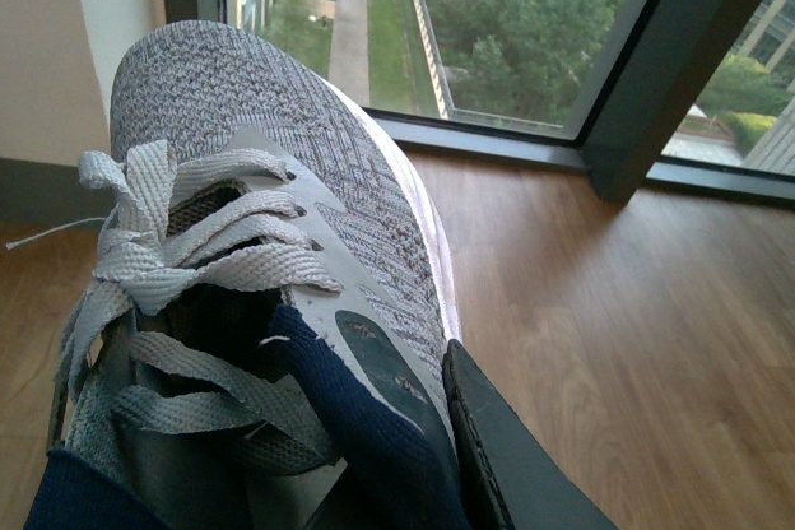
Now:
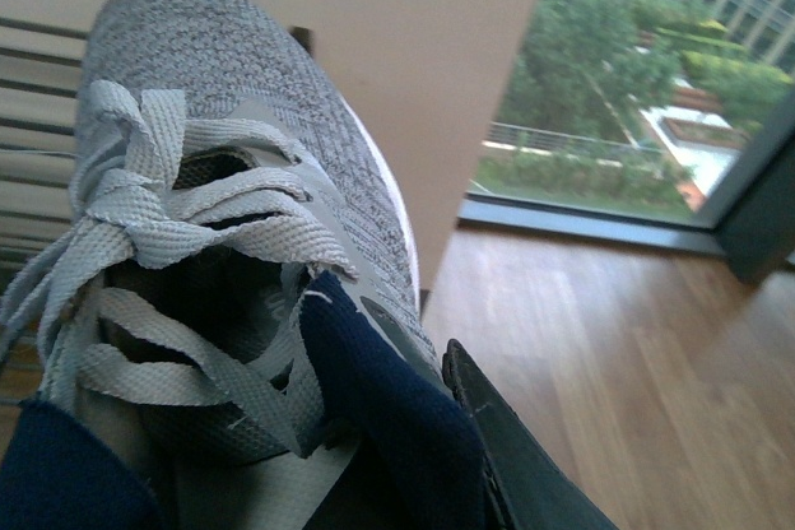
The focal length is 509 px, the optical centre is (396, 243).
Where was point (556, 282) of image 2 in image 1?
hidden
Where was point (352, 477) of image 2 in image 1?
on the gripper
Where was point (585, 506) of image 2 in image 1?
on the gripper
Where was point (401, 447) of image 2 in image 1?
on the gripper
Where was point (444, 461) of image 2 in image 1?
on the gripper
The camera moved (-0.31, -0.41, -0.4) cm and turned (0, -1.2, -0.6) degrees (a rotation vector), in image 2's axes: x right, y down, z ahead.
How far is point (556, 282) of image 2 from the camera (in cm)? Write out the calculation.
Same point in image 1: hidden, so can't triangulate
Estimated depth ~ 112.0 cm
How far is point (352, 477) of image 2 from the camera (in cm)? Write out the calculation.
Same point in image 1: it moves with the camera, so can't triangulate
Estimated depth ~ 6.4 cm
